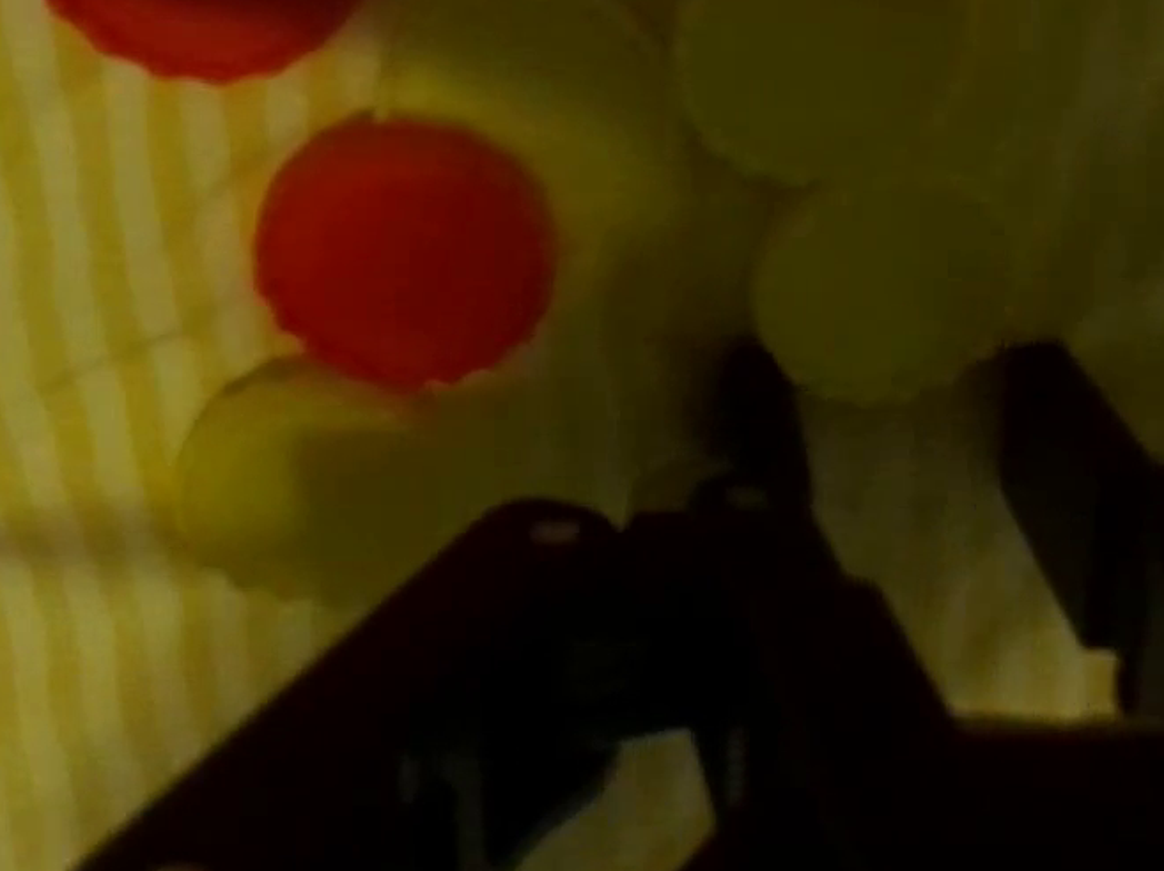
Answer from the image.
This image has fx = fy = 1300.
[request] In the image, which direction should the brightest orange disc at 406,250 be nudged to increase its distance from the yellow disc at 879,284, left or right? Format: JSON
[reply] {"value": "left"}
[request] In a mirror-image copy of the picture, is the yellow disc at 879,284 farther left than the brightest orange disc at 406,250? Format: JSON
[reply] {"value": "yes"}
